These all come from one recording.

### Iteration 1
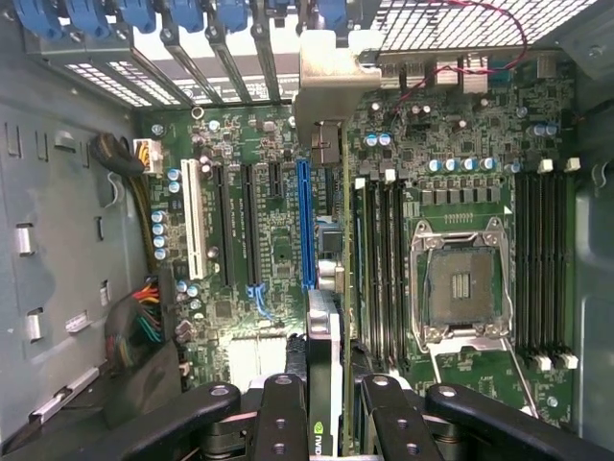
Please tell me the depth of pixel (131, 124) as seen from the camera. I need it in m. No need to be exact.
The distance from the camera to pixel (131, 124) comes out to 0.27m.
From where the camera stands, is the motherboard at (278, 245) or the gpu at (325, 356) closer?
Of the two, the motherboard at (278, 245) and the gpu at (325, 356), the one nearest the camera is the gpu.
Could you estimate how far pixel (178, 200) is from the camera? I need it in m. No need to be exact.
Measured from the camera, pixel (178, 200) is 0.28m away.

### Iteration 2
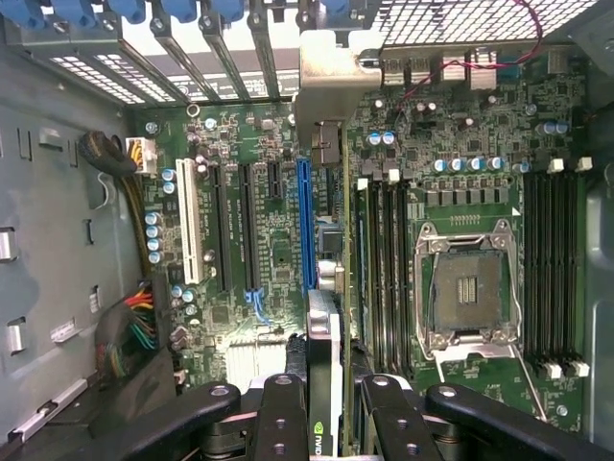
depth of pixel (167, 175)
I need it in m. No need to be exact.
In camera coordinates, pixel (167, 175) has a depth of 0.26m.

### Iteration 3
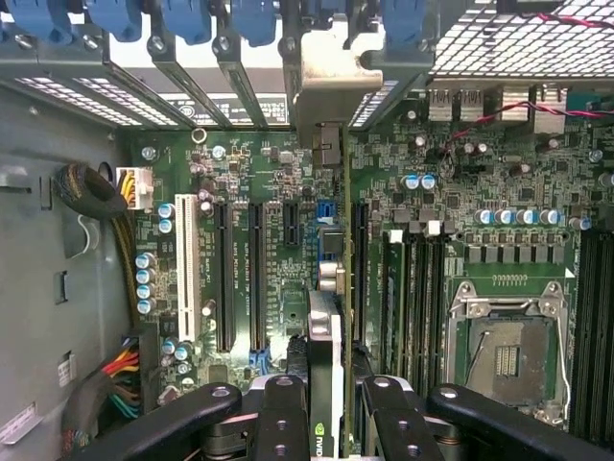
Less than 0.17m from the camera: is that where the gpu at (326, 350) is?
yep
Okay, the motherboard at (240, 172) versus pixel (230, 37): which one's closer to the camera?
Of the motherboard at (240, 172) and pixel (230, 37), the camera is closer to pixel (230, 37).
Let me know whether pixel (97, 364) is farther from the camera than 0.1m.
yep
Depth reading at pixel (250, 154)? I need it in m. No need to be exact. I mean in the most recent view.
The distance between the lens and pixel (250, 154) is 0.23m.
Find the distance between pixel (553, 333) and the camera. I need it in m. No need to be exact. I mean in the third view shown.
Along the camera's viewing axis, pixel (553, 333) is 0.24m out.
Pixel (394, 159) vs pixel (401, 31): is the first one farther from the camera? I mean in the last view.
yep
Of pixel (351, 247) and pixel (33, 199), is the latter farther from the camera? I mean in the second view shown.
nope
